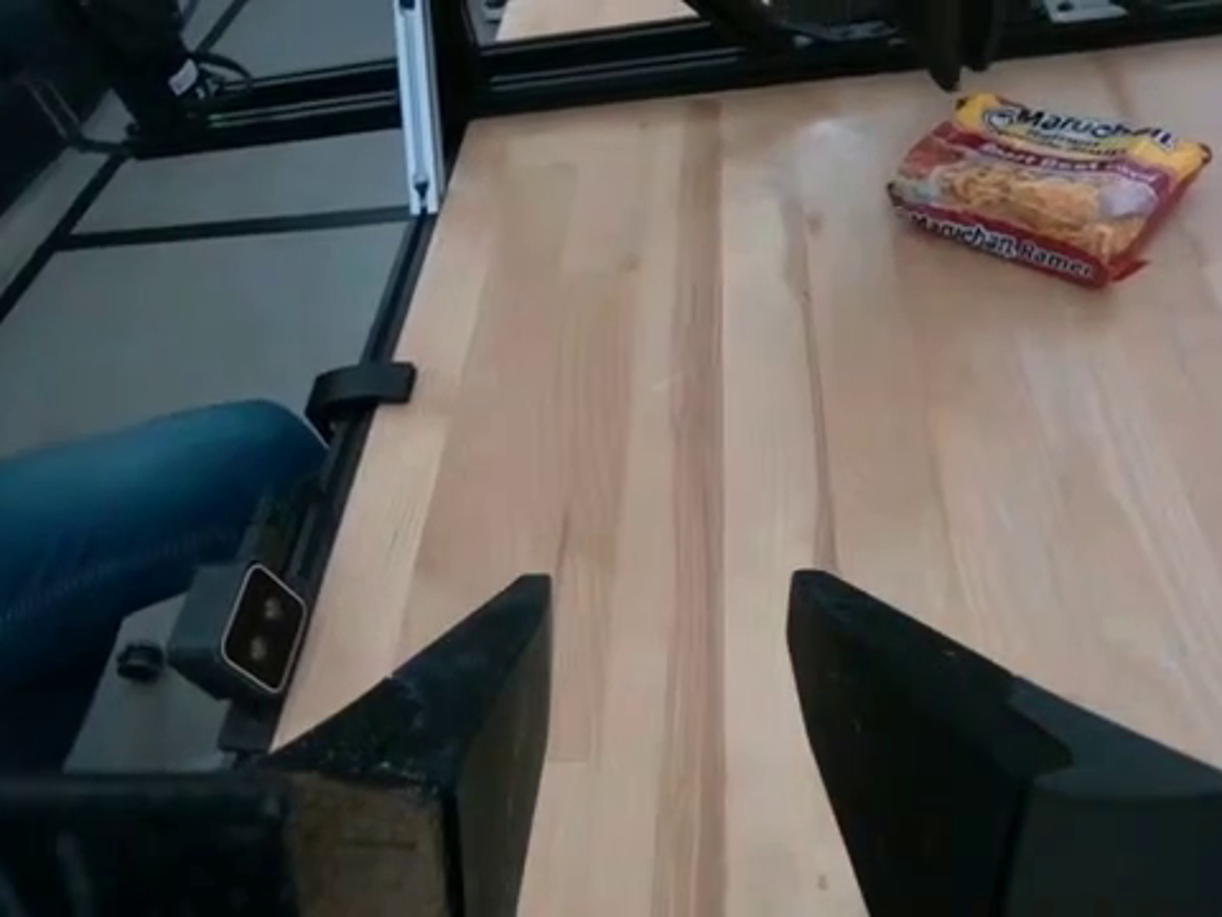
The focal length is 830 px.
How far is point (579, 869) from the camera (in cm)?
28.5
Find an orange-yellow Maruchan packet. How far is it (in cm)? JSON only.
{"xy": [1047, 187], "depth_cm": 39.4}
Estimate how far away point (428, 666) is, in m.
0.08
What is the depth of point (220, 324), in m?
1.88
